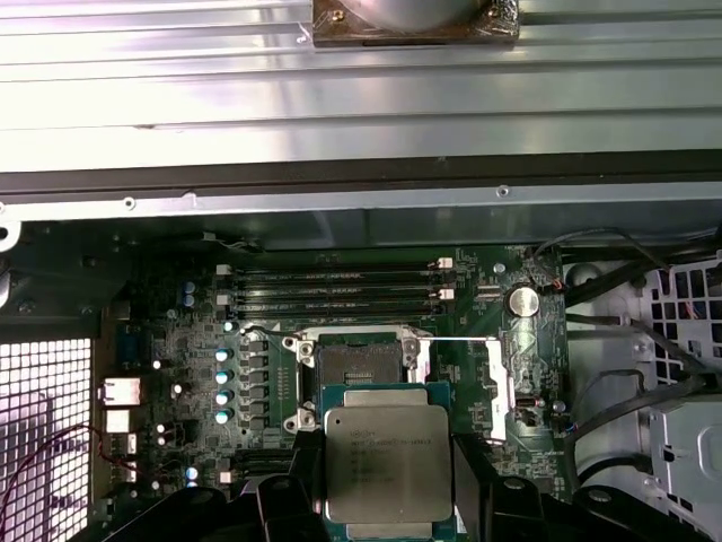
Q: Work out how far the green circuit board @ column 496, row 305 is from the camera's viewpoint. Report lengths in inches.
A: Approximately 12.1 in.
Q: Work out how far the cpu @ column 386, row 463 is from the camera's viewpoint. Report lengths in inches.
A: Approximately 5.9 in.
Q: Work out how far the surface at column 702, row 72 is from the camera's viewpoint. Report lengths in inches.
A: Approximately 13.2 in.
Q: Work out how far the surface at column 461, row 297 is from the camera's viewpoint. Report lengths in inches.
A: Approximately 12.1 in.
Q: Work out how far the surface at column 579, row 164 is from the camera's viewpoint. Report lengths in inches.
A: Approximately 6.3 in.
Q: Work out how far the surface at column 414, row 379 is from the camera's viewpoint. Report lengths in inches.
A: Approximately 11.6 in.
